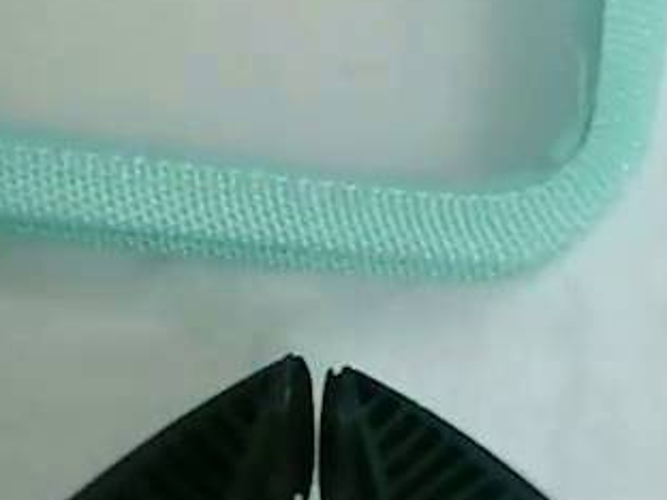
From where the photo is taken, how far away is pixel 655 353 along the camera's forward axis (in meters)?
0.162

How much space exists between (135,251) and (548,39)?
80mm

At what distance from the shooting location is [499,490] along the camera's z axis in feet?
0.348

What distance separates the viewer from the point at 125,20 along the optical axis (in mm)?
168

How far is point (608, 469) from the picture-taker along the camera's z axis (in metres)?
0.159

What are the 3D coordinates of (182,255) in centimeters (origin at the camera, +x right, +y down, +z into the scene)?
(-2.5, 0.1, 16.3)

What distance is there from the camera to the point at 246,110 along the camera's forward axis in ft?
0.542

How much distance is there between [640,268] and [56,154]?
0.099m

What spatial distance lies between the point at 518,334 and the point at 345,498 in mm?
52

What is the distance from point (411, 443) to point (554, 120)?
7.2 cm

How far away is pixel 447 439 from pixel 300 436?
2.3cm

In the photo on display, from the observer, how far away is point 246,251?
0.156 meters

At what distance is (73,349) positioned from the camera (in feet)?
0.527

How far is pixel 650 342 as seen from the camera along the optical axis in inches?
6.39

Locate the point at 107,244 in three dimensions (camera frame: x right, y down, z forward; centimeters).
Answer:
(-3.7, -0.1, 16.0)

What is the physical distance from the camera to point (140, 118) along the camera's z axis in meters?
0.166

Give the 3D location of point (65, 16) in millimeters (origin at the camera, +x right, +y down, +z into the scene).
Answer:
(-46, -40, 169)

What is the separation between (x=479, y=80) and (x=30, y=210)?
77mm
